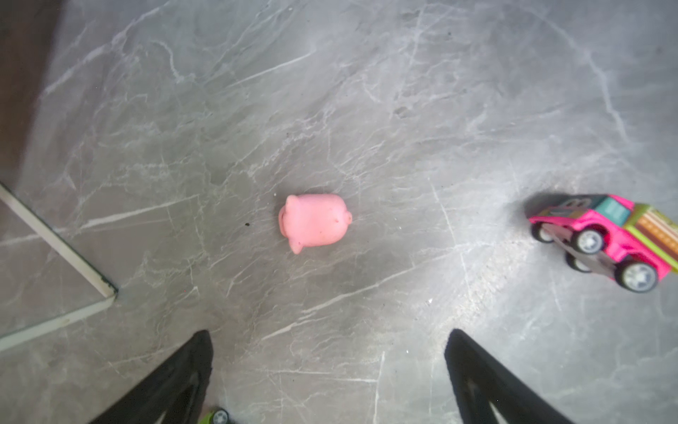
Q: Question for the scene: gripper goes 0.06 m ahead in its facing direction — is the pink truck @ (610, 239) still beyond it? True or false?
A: false
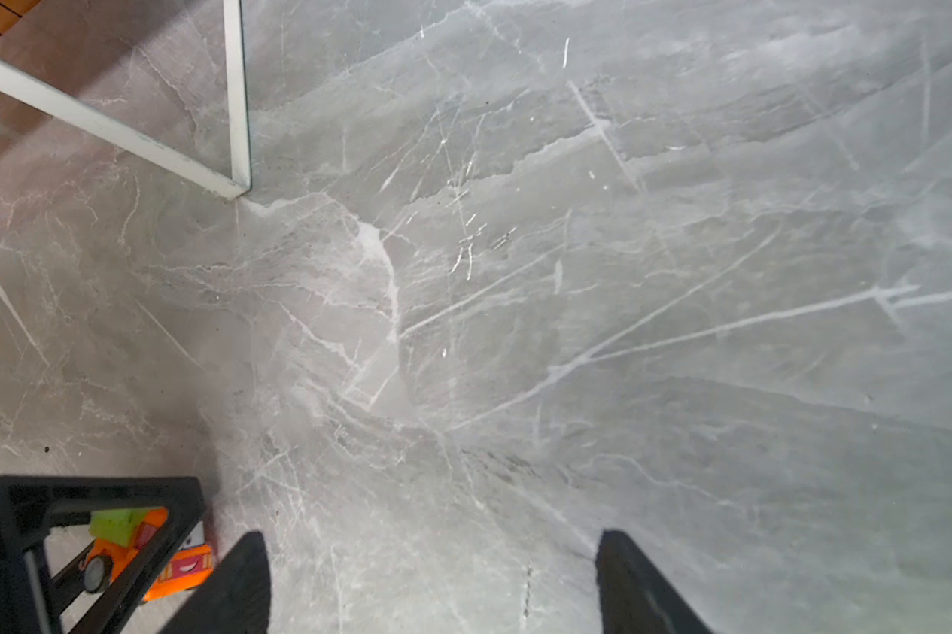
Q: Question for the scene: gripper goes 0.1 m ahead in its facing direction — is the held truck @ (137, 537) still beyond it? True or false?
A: false
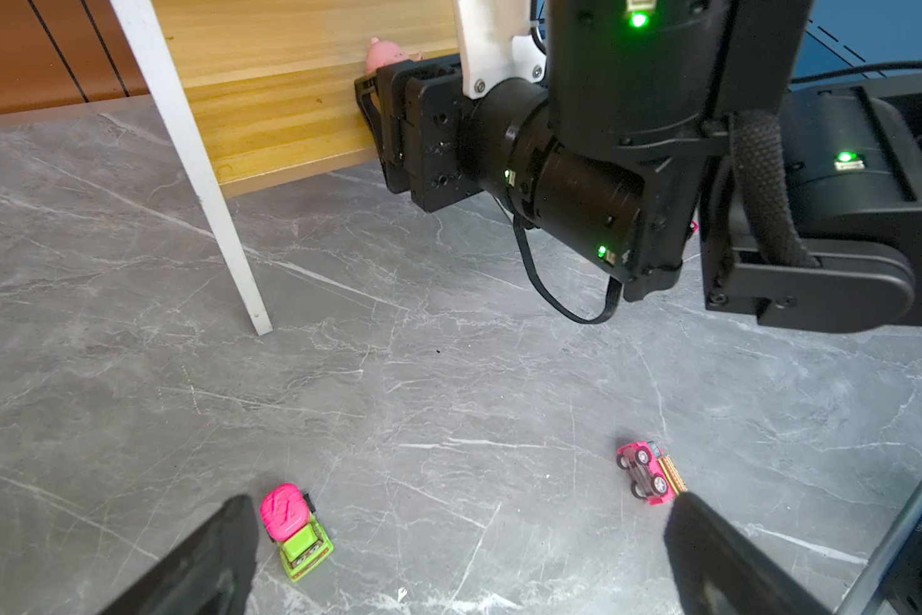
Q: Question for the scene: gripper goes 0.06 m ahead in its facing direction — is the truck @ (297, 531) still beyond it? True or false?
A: true
